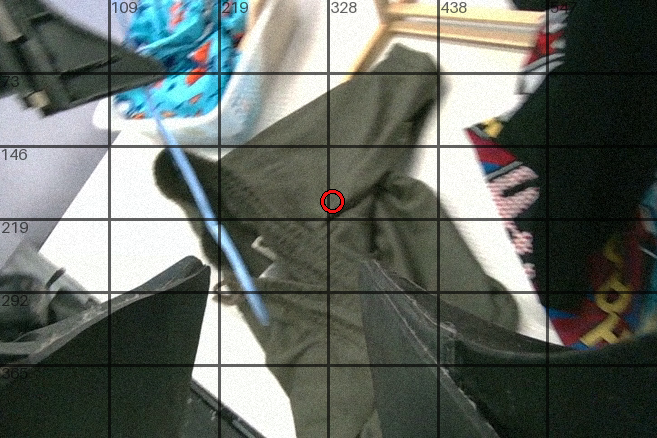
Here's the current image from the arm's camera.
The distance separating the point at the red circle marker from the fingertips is 27.6 cm.
